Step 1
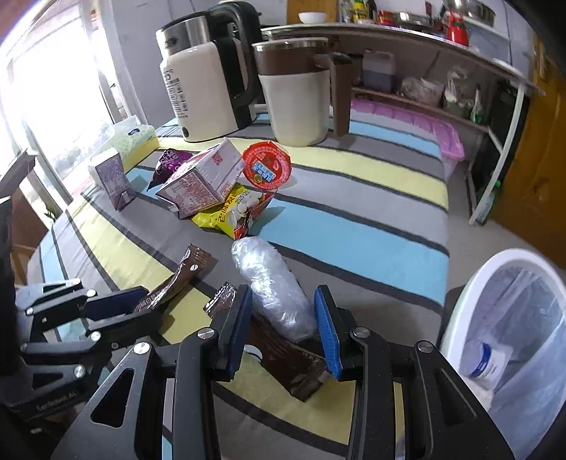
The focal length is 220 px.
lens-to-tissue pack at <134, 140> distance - 29 cm
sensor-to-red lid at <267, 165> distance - 19 cm
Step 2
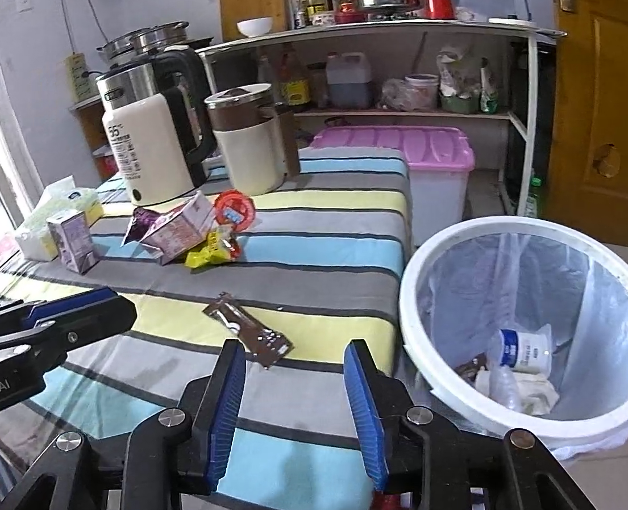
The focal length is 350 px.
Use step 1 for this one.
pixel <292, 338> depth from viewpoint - 11 cm
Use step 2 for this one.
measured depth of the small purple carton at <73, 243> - 34 cm
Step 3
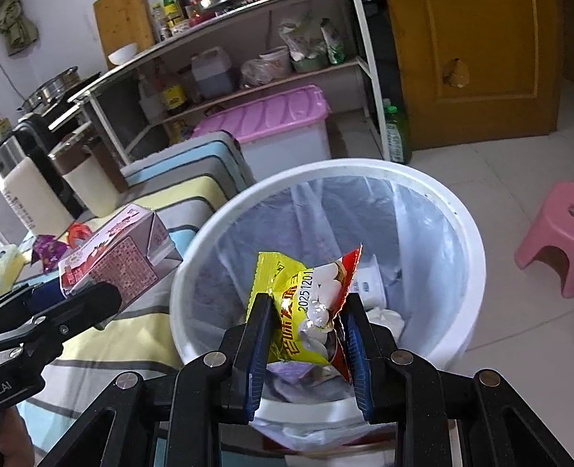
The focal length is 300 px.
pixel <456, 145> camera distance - 107 cm
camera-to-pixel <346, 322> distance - 10 cm
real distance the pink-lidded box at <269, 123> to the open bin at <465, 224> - 84 cm
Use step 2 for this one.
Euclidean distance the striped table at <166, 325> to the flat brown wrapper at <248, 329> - 8 cm
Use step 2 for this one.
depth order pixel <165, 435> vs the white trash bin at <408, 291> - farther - the white trash bin at <408, 291>
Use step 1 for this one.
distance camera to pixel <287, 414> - 9 cm
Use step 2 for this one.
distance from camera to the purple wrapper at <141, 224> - 36 cm
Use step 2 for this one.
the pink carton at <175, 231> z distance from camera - 32 cm
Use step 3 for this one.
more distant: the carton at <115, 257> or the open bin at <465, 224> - the open bin
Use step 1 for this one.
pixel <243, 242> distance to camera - 14 cm
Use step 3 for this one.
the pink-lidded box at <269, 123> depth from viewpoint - 92 cm
